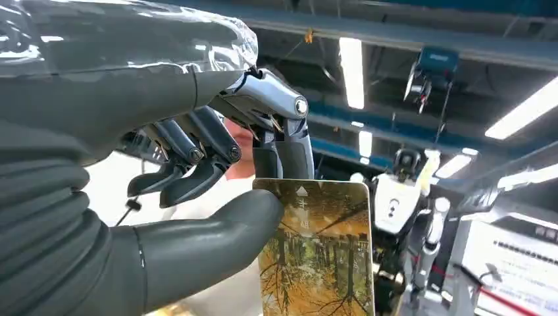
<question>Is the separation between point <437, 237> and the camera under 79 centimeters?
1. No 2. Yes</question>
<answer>1.</answer>
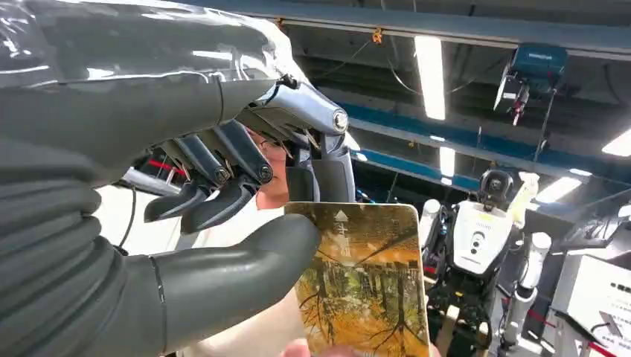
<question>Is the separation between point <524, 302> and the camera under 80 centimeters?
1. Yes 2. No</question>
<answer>2.</answer>
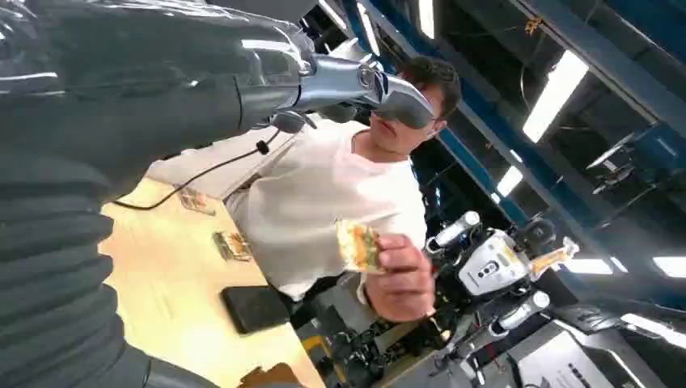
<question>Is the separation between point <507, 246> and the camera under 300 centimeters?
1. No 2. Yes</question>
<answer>2.</answer>
